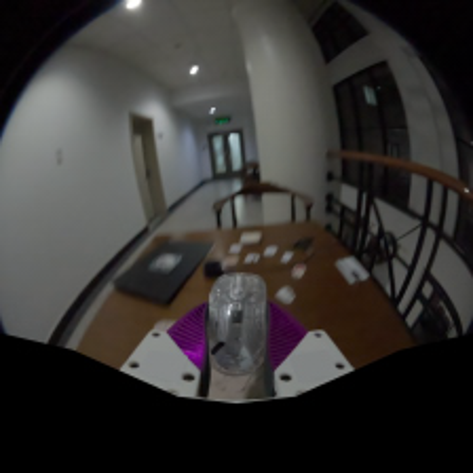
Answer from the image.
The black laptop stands two centimetres high.
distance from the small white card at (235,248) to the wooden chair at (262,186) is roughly ninety-three centimetres
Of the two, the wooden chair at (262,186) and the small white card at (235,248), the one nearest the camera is the small white card.
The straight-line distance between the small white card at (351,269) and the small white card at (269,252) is twenty-five centimetres.
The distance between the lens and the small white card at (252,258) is fifty-four centimetres.
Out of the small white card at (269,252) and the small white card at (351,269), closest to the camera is the small white card at (351,269).
